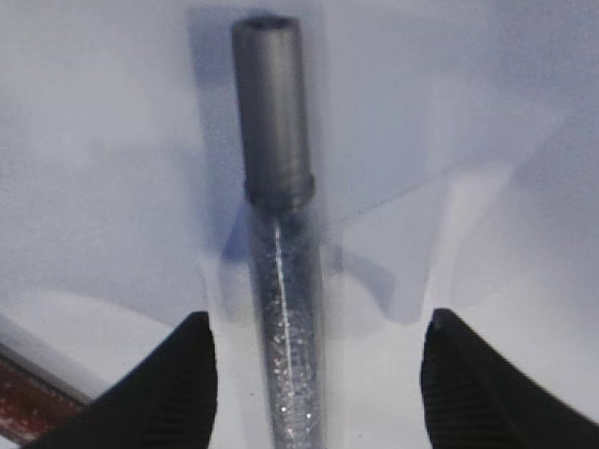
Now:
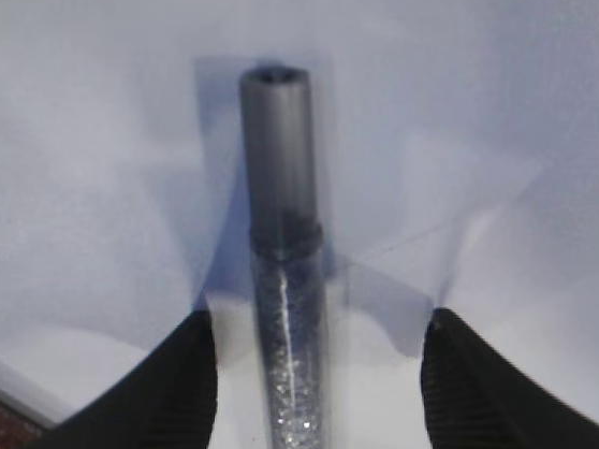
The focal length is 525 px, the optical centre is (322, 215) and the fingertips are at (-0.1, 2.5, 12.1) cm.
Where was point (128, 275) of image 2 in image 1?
[127, 230]
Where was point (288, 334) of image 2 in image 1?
[282, 283]
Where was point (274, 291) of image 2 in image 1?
[268, 240]
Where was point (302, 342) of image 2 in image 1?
[296, 291]
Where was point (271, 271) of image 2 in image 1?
[264, 220]
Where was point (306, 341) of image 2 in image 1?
[300, 291]
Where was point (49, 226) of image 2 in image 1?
[49, 180]
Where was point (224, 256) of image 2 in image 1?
[221, 208]
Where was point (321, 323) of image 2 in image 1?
[315, 274]
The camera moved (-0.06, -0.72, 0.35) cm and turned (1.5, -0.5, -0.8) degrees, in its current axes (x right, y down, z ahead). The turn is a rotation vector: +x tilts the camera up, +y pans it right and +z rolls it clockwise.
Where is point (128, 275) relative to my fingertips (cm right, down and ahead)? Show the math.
In image 1: (127, 230)
Lens distortion: small
Corrected for the turn = (127, 230) rotated by (-1.5, 0.5, 0.8) degrees = (132, 241)
Parallax in y = 241 - 275 = -34 px
Pixels from centre = 241 - 215 = 26 px
Depth = (focal length × move down - pixels from centre × move ahead) / parallax = (525 × (-0.72) - 26 × 0.35) / (-34) = (-378 - 9.1) / (-34) = -387.1 / (-34) = 11.4 cm
Right of the camera = (x - centre x) × depth / focal length = (128 - 322) × 11.4 / 525 = -4.2 cm
Down from the camera = (y - centre y) × depth / focal length = (275 - 215) × 11.4 / 525 = 1.3 cm
From the fingertips = (right, down, depth) - fingertips = (-4.2, 1.3, 11.4) - (-0.1, 2.5, 12.1) = (-4.1, -1.2, -0.7) cm
Is that point where the fingertips would close? maybe
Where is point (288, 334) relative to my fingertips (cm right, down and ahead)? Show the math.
In image 1: (282, 283)
Lens distortion: small
Corrected for the turn = (282, 283) rotated by (-1.5, 0.5, 0.8) degrees = (285, 296)
Parallax in y = 296 - 334 = -38 px
Pixels from centre = 296 - 215 = 81 px
Depth = (focal length × move down - pixels from centre × move ahead) / parallax = (525 × (-0.72) - 81 × 0.35) / (-38) = (-378 - 28.35) / (-38) = -406.35 / (-38) = 10.7 cm
Right of the camera = (x - centre x) × depth / focal length = (288 - 322) × 10.7 / 525 = -0.7 cm
Down from the camera = (y - centre y) × depth / focal length = (334 - 215) × 10.7 / 525 = 2.4 cm
From the fingertips = (right, down, depth) - fingertips = (-0.7, 2.4, 10.7) - (-0.1, 2.5, 12.1) = (-0.6, -0.1, -1.4) cm
Is that point where the fingertips would close? yes
